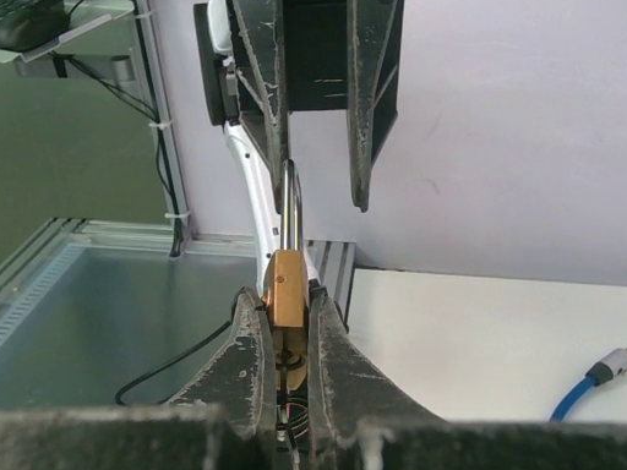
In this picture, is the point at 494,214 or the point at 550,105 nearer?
the point at 550,105

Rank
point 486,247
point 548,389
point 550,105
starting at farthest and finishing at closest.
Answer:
point 486,247, point 550,105, point 548,389

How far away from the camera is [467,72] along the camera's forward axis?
2.376 ft

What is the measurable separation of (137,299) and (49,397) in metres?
0.197

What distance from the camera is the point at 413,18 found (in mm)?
697

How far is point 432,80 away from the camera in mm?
736

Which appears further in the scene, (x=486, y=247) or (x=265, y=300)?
(x=486, y=247)

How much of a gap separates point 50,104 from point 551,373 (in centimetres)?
94.8

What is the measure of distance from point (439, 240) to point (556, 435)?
859mm

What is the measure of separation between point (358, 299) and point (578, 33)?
0.454 metres

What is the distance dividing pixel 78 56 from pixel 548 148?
0.690 m

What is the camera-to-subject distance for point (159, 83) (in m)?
0.769

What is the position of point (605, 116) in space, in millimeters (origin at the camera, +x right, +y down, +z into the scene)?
(397, -161, 726)

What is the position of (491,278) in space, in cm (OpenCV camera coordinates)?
(27.3, 6.7, 81.5)

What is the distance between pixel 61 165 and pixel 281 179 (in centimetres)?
99.0

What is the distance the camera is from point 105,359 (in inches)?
27.12

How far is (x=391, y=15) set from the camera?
0.195 meters

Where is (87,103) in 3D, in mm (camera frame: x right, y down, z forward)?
(-406, -236, 941)

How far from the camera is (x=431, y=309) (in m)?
0.755

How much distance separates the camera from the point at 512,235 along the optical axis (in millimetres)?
847

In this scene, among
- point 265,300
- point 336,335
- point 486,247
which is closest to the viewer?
point 336,335

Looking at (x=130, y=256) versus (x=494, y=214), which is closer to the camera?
(x=494, y=214)

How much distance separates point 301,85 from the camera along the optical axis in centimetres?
24.5
